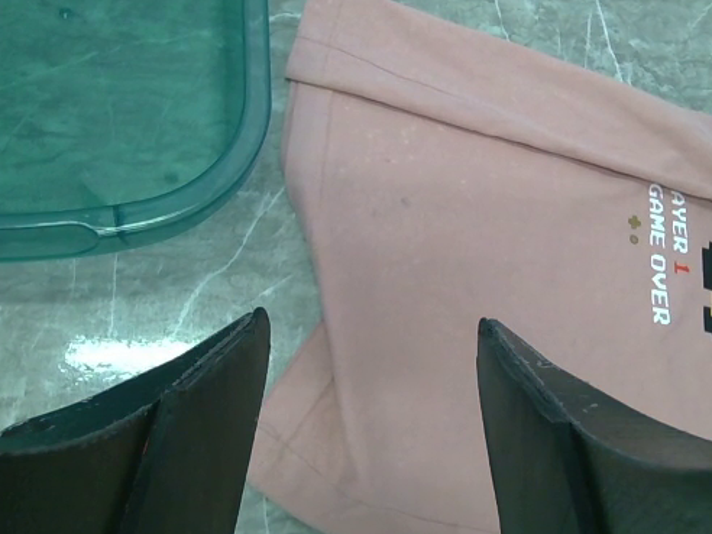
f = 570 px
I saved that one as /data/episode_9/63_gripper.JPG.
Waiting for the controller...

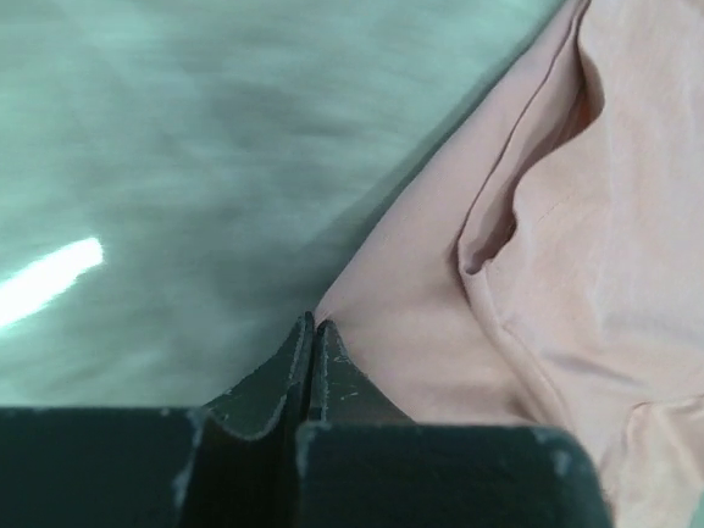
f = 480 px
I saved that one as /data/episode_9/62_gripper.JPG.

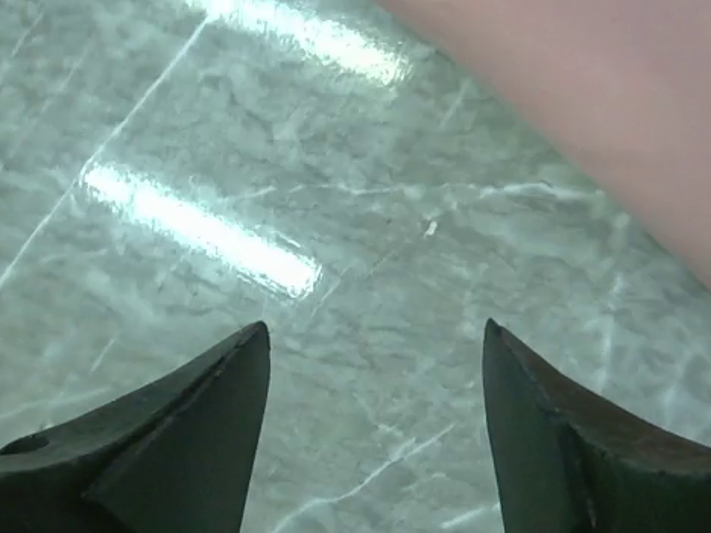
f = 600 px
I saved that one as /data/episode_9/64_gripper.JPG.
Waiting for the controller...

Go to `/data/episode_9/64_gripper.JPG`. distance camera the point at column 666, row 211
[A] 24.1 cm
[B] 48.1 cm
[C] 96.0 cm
A
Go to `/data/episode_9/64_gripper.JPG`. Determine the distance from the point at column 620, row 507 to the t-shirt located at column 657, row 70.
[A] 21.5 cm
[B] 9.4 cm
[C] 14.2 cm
A
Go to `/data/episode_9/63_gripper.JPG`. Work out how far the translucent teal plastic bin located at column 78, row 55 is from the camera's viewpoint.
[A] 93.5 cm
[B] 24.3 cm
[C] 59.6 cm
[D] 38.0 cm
D
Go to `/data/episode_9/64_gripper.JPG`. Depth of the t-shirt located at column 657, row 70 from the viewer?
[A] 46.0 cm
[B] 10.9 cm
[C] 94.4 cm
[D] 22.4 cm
D
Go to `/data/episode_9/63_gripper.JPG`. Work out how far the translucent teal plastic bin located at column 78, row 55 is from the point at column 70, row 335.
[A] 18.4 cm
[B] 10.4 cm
A
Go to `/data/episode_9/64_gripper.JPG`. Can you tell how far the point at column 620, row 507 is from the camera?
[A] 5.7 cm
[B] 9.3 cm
A
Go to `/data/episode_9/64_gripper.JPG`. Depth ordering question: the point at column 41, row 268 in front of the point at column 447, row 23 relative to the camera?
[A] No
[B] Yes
A
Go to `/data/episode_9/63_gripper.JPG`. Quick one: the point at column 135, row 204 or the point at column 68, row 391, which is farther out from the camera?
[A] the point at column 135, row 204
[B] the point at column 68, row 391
B
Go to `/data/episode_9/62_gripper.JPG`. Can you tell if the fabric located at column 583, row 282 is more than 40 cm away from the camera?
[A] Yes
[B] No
B
